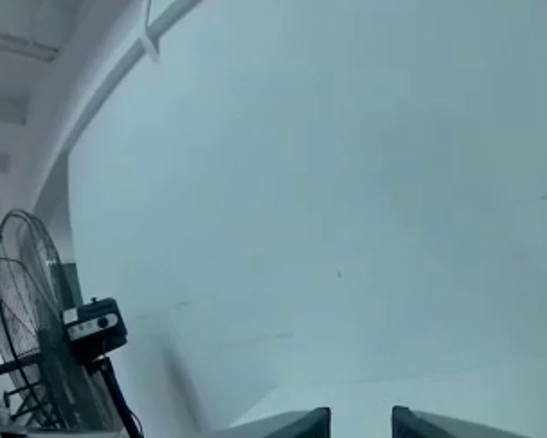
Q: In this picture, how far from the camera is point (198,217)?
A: 31.4 inches
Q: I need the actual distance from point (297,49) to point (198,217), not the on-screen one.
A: 19.7 inches
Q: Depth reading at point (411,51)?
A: 19.3 inches
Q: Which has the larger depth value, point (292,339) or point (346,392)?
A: Point (292,339)
